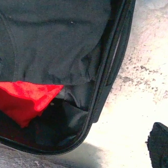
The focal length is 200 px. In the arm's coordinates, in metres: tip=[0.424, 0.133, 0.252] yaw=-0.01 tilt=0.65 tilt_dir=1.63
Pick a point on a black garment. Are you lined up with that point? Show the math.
Black garment: at (33, 12)
Where the gripper would land, going straight down: (79, 112)
Error right in the picture ≈ -0.059 m
Error up in the picture ≈ 0.133 m
Picture right, in the arm's axes = (cos(yaw), sin(yaw)) = (cos(-0.01), sin(-0.01)) = (1.000, -0.010)
Picture up, in the arm's axes = (-sin(yaw), cos(yaw)) = (0.010, 1.000)
Move = error right * picture right + error up * picture up = -0.059 * (1.000, -0.010) + 0.133 * (0.010, 1.000) = (-0.058, 0.134) m
Goal = tip + move = (0.424, 0.133) + (-0.058, 0.134) = (0.366, 0.267) m
Distance to move = sqrt((-0.058)^2 + 0.134^2) = 0.146 m
Lined up (within 0.02 m)? 0.146 >= 0.02, so no
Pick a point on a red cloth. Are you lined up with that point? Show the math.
Red cloth: at (8, 94)
Where the gripper would land, going straight down: (79, 112)
Error right in the picture ≈ -0.109 m
Error up in the picture ≈ 0.024 m
Picture right, in the arm's axes = (cos(yaw), sin(yaw)) = (cos(-0.01), sin(-0.01)) = (1.000, -0.010)
Picture up, in the arm's axes = (-sin(yaw), cos(yaw)) = (0.010, 1.000)
Move = error right * picture right + error up * picture up = -0.109 * (1.000, -0.010) + 0.024 * (0.010, 1.000) = (-0.109, 0.025) m
Goal = tip + move = (0.424, 0.133) + (-0.109, 0.025) = (0.315, 0.158) m
Distance to move = sqrt((-0.109)^2 + 0.025^2) = 0.112 m
Lined up (within 0.02 m)? 0.112 >= 0.02, so no
